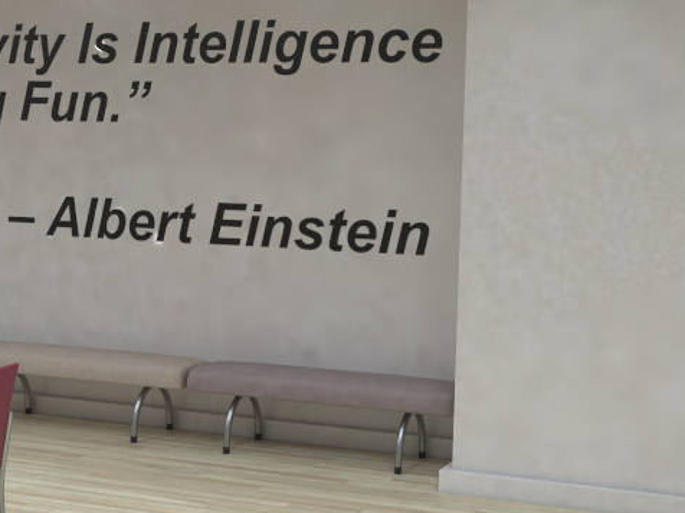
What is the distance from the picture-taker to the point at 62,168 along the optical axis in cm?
931

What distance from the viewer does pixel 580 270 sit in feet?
23.4

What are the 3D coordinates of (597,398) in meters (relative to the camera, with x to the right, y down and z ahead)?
(1.42, 0.79, 7.13)

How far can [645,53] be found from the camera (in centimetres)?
693

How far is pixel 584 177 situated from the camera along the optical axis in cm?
709

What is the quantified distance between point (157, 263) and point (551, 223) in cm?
314

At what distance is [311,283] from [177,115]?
5.06 feet

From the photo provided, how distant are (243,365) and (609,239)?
265 cm

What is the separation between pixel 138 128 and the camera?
9.07m

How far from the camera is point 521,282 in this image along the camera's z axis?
725 cm

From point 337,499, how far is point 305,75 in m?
2.94

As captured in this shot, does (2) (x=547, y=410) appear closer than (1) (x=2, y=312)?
Yes

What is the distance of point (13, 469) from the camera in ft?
25.2

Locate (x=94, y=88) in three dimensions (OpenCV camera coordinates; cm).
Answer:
(-179, -122, 919)

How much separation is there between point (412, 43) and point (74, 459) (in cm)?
342

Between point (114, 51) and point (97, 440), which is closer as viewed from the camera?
point (97, 440)

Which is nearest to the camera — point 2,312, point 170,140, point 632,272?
point 632,272

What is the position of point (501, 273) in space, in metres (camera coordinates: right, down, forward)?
(0.91, 0.10, 7.29)

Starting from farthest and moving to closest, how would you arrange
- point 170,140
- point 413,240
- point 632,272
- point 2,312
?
point 2,312
point 170,140
point 413,240
point 632,272

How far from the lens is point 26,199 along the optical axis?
372 inches

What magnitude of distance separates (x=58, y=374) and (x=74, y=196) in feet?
4.48

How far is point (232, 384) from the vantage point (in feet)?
27.1

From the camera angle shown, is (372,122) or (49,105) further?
(49,105)
